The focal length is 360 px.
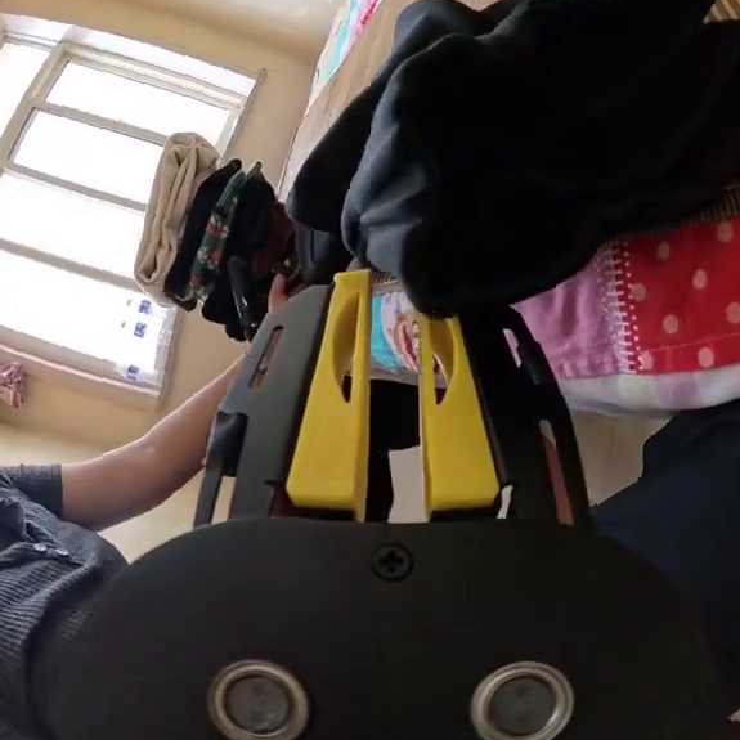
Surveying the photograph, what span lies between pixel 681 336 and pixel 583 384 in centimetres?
6.4

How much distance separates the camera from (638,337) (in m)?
0.141

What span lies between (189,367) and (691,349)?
2.000 metres

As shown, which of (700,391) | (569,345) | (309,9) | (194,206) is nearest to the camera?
(700,391)

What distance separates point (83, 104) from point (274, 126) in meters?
1.294

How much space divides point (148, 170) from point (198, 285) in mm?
1611

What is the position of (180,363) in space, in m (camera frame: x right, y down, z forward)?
(-0.994, 0.001, 1.780)

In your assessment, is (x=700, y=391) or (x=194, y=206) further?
(x=194, y=206)

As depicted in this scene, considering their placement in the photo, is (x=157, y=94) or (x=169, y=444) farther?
(x=157, y=94)

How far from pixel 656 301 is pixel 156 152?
94.53 inches

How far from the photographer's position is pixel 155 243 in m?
0.641

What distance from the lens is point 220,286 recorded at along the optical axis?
0.734 metres

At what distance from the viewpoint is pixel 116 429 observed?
168.1 cm

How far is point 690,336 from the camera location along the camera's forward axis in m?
0.118

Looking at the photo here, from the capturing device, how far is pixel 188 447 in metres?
0.511

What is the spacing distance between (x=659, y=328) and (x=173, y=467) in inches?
23.09

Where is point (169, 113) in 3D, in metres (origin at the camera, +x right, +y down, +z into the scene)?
(-1.265, -1.465, 1.626)

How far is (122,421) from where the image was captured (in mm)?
1691

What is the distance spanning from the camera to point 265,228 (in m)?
0.712

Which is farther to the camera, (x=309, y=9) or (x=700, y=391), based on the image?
(x=309, y=9)

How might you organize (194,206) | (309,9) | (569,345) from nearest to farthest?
1. (569,345)
2. (194,206)
3. (309,9)

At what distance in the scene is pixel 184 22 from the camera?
4.335 ft

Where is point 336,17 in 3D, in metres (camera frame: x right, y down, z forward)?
(-0.215, -1.859, 1.325)
